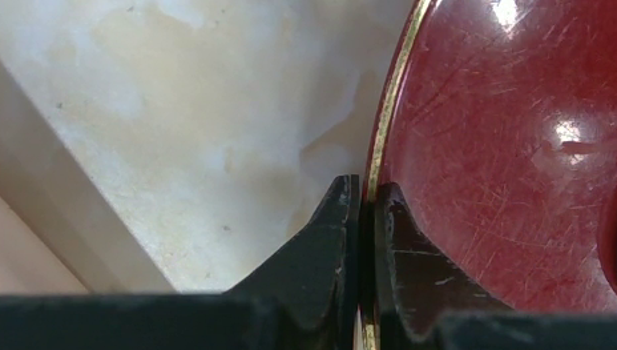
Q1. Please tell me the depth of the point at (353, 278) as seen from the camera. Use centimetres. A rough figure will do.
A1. 9 centimetres

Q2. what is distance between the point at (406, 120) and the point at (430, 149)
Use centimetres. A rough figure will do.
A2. 1 centimetre

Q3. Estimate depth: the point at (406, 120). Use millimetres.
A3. 144 millimetres

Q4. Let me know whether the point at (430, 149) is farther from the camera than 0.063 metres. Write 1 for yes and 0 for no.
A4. 1

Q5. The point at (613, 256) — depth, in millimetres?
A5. 167 millimetres

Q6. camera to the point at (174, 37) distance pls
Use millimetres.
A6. 138 millimetres

